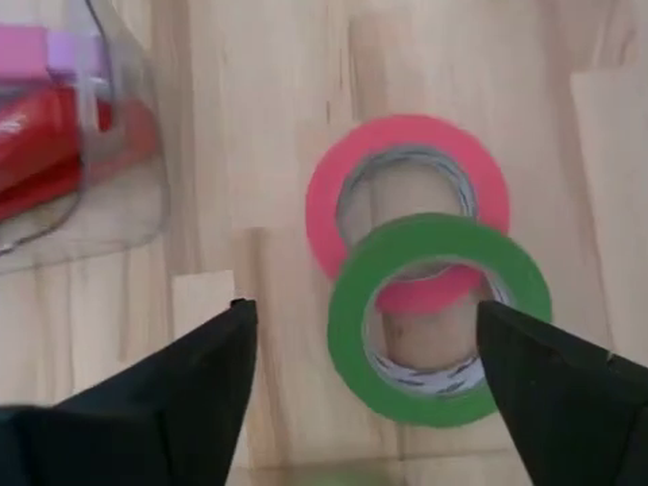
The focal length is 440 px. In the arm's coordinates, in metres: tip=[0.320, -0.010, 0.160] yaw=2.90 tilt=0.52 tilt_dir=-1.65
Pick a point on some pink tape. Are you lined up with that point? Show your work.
Pink tape: at (411, 296)
Spot straight below the gripper: (375, 321)
Offset right in the image ≈ 0.020 m
Offset up in the image ≈ 0.014 m
Image right, in the arm's axes = (cos(yaw), sin(yaw)) = (cos(2.90), sin(2.90)) = (-0.971, 0.239)
Image up, in the arm's axes = (-sin(yaw), cos(yaw)) = (-0.239, -0.971)
Move = offset right × image right + offset up × image up = 0.020 × (-0.971, 0.239) + 0.014 × (-0.239, -0.971) = (-0.023, -0.009) m
New position = tip + move = (0.320, -0.010) + (-0.023, -0.009) = (0.297, -0.019) m
Distance to move = √((-0.023)² + (-0.009)²) = 0.025 m
Lined up (within 0.02 m)? 0.025 ≥ 0.02, so no
